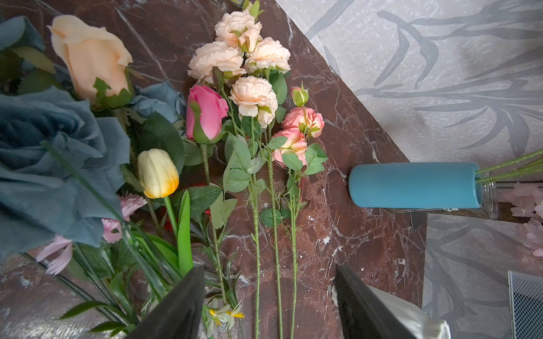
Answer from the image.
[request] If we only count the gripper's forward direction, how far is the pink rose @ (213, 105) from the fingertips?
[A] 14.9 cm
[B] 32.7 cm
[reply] A
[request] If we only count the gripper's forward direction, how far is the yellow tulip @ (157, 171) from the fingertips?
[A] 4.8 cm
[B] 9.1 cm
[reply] B
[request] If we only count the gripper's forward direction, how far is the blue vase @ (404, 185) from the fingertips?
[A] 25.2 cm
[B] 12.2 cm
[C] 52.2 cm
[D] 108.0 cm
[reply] A
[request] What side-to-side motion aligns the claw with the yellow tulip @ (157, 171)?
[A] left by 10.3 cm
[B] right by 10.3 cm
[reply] A
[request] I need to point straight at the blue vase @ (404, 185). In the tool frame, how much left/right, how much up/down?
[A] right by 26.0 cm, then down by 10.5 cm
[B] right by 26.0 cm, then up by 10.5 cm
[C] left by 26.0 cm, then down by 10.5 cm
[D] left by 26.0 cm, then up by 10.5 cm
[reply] A
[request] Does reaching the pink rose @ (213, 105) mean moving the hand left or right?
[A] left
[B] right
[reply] A
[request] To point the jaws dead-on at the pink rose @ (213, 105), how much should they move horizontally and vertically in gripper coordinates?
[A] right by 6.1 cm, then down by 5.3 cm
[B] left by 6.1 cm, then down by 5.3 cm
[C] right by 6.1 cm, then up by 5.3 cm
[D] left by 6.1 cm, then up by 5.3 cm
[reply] D
